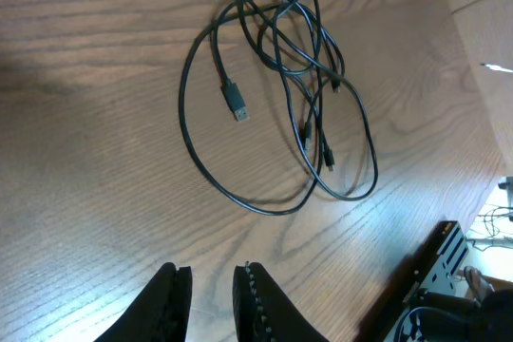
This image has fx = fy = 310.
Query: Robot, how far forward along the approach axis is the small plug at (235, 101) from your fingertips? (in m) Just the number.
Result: 0.253
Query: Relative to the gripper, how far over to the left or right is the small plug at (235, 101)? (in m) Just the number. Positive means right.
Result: +0.023
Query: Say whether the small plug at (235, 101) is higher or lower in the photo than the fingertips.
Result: higher
